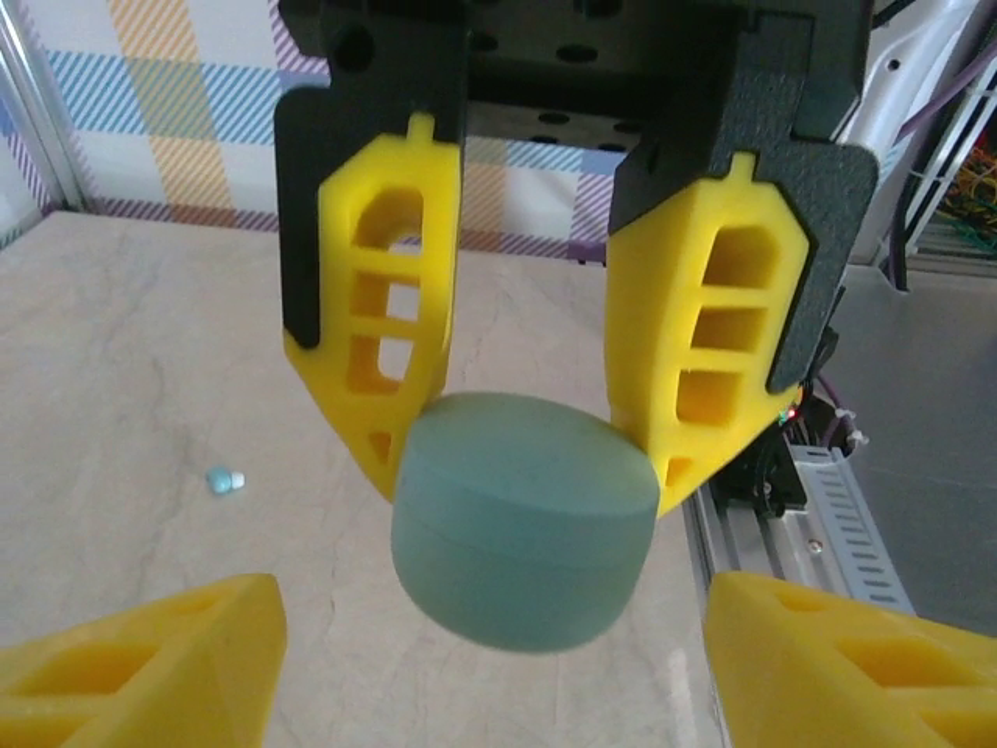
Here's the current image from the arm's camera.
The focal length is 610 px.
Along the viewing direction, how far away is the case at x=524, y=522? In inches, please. 3.0 in, roughly.
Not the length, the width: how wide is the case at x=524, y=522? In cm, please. Best guess: 3.6 cm.
